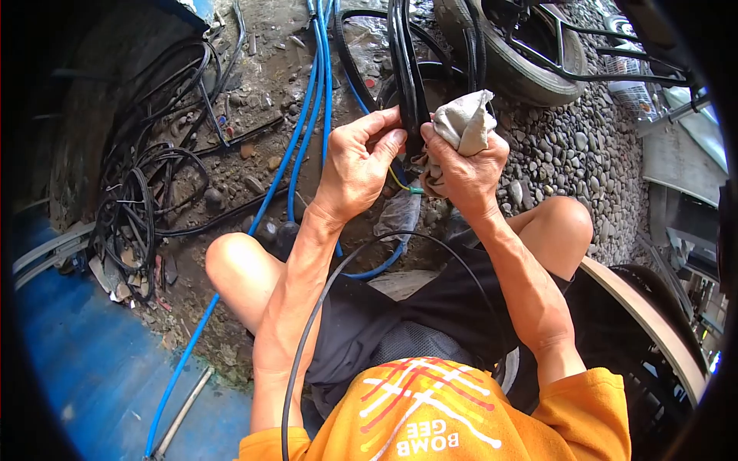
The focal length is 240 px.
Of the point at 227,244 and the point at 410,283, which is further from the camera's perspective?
the point at 410,283

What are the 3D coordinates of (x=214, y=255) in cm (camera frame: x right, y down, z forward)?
(-20.7, 2.1, 25.2)

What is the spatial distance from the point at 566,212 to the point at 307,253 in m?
0.34

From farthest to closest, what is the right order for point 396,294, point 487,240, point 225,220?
point 225,220 > point 396,294 > point 487,240

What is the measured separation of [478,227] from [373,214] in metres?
0.46

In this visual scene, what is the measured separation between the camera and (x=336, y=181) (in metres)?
0.21

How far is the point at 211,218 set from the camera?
0.65 m

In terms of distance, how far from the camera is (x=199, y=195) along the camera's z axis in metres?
0.64

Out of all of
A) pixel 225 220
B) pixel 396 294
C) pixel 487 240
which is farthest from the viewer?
pixel 225 220

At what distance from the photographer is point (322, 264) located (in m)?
0.25

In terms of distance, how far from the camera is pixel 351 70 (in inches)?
12.46

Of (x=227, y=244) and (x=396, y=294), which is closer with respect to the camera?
(x=227, y=244)

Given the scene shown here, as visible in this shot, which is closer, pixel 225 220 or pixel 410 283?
pixel 410 283

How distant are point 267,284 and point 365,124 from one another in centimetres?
22.3

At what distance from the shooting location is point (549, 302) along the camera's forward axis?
24.0cm

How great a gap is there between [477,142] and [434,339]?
0.952 feet

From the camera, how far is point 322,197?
22.7cm

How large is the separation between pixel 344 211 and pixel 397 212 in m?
0.47

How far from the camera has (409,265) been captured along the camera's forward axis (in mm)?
730

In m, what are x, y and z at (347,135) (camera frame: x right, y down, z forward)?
(-0.025, -0.094, 0.197)

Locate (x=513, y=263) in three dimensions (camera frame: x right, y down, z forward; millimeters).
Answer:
(164, 28, 245)

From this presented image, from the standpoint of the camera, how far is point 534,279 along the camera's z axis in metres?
0.24

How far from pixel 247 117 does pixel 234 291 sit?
0.61 meters
